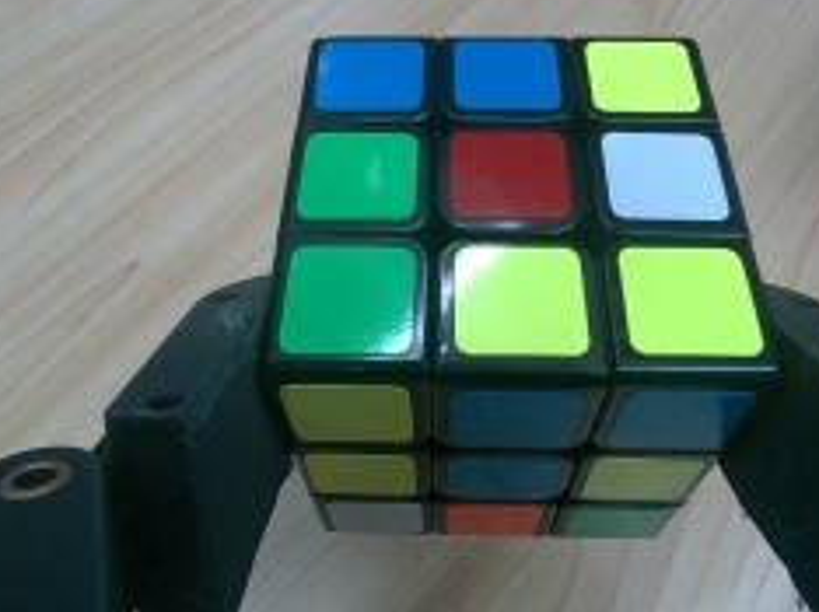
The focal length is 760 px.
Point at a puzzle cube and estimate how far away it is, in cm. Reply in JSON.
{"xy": [519, 368], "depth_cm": 8.2}
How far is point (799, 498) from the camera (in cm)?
8.2
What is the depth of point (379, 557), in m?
0.18
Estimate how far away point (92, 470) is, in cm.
6.8
